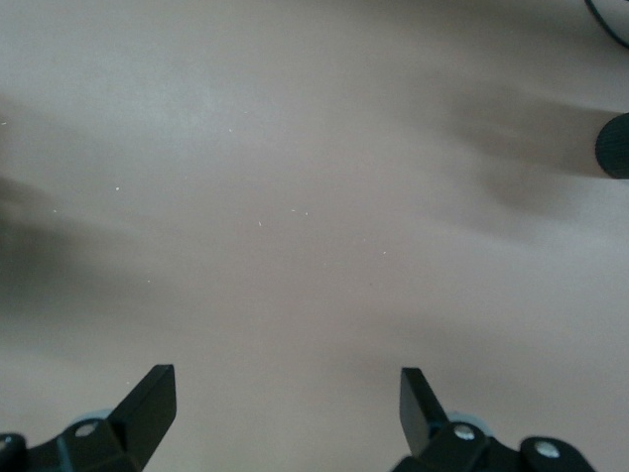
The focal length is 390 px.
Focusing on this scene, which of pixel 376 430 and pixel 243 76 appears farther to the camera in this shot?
pixel 376 430

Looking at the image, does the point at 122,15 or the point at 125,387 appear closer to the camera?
the point at 122,15

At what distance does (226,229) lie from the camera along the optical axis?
578 millimetres

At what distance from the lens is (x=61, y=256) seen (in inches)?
23.07

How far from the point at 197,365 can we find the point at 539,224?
56.7 centimetres

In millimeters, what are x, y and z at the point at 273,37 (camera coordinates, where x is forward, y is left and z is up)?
(548, 59, 285)

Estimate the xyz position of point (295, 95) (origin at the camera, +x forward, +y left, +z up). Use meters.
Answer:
(0.557, 0.028, 0.203)

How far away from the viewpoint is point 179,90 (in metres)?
0.558

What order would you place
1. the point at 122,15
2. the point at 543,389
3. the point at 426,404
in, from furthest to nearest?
the point at 543,389
the point at 122,15
the point at 426,404

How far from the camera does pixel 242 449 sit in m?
0.616

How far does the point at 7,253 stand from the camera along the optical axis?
58.6cm

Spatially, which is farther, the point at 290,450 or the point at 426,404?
the point at 290,450

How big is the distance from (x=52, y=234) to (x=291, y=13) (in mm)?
485

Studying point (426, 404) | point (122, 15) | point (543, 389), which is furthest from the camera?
point (543, 389)

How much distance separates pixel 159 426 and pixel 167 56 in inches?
21.80

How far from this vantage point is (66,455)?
0.318 ft

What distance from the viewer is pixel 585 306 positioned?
584 mm

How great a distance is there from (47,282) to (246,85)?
0.429m

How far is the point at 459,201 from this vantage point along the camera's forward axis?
0.570m

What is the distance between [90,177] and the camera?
57.3cm

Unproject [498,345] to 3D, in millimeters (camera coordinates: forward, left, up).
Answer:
(592, -287, -171)

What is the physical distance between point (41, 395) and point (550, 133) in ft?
2.901

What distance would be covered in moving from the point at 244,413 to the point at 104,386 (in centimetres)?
22.7
